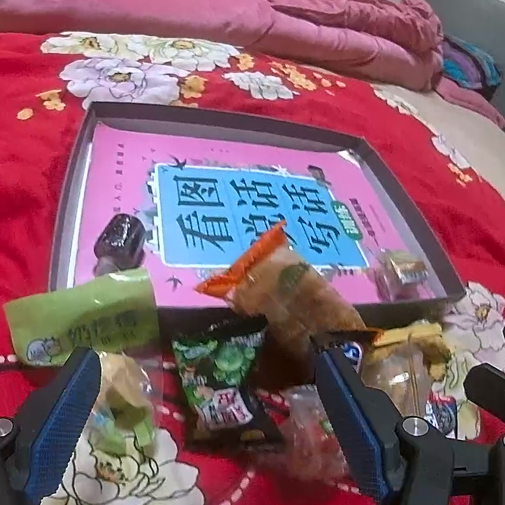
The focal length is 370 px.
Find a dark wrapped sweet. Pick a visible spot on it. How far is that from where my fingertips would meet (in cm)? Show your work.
Where the fingertips would meet: at (211, 352), depth: about 13.1 cm
Dark wrapped sweet: at (117, 239), depth: about 21.1 cm
Forward = object depth - fingertip depth = 21.1 - 13.1 = 8.0 cm
Right of the fingertips: about -5.5 cm
Down from the fingertips: about -4.5 cm
Distance = sqrt(forward^2 + right^2 + down^2) = sqrt(8.0^2 + (-5.5)^2 + (-4.5)^2) = 10.7 cm
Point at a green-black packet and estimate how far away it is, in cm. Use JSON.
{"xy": [219, 377], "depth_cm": 16.0}
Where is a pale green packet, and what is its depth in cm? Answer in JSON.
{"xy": [82, 318], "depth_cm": 16.5}
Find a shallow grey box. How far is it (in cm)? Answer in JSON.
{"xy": [415, 212], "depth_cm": 31.1}
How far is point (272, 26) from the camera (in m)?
0.621
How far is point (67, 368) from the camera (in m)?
0.097
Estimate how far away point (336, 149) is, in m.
0.385
